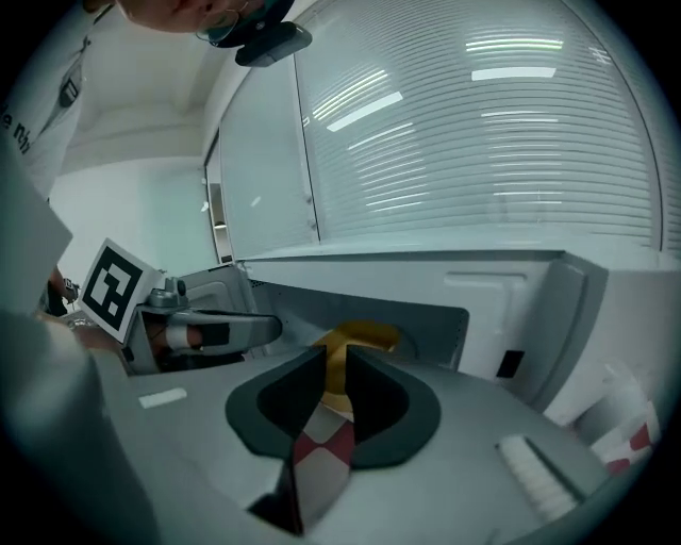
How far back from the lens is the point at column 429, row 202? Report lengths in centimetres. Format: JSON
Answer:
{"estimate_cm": 34.6}
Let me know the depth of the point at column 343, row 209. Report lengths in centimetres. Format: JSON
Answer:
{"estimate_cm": 49.9}
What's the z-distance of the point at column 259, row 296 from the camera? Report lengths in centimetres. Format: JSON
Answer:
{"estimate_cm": 26.2}
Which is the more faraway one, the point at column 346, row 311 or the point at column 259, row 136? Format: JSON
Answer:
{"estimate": "point at column 259, row 136"}
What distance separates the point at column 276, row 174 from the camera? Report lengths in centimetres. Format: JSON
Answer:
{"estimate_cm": 67.4}
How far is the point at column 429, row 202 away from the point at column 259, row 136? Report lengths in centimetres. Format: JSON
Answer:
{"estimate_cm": 97.3}
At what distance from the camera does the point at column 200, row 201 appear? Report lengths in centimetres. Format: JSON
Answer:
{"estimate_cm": 183.7}
